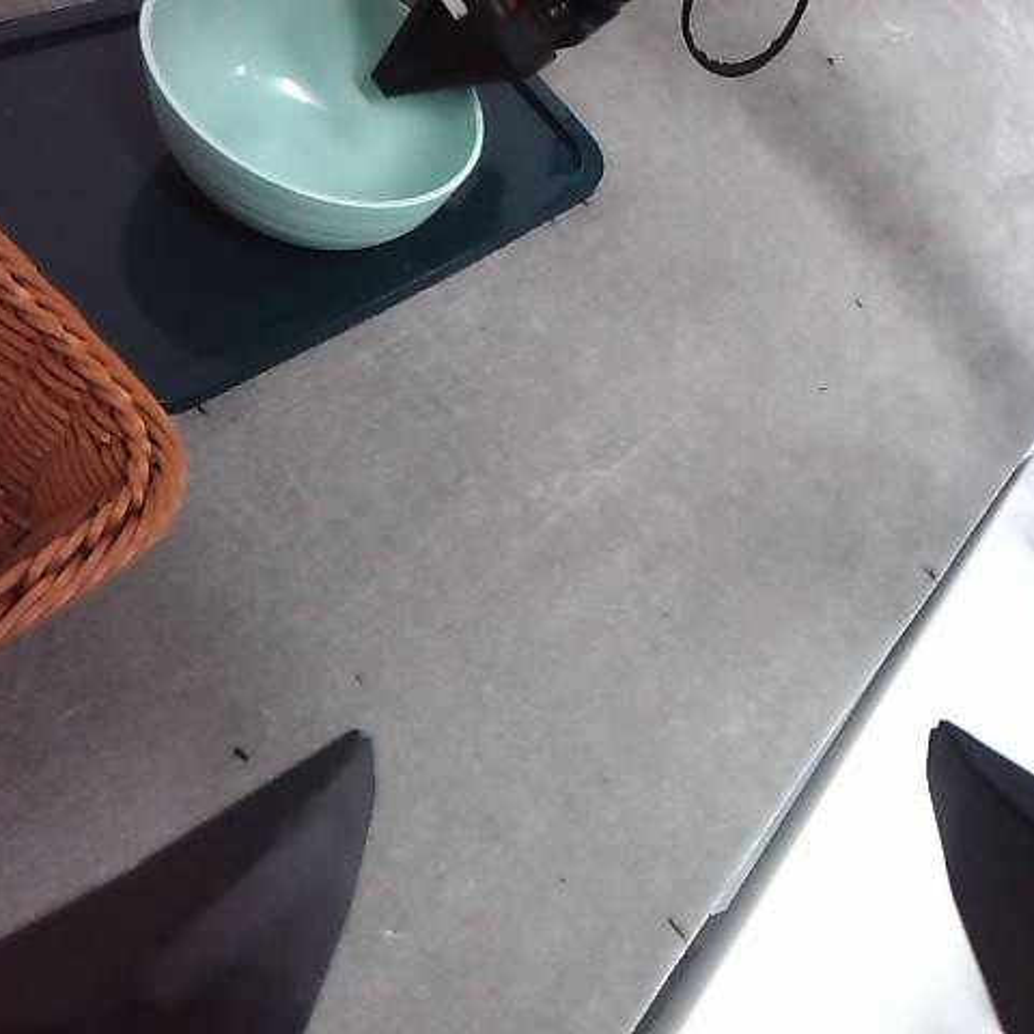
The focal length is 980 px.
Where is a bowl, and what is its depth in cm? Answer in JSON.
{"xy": [276, 119], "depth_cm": 40.8}
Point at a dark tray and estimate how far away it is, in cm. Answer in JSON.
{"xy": [203, 302], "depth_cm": 36.0}
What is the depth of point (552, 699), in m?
0.362
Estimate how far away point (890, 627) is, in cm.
45.5
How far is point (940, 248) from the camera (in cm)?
61.0
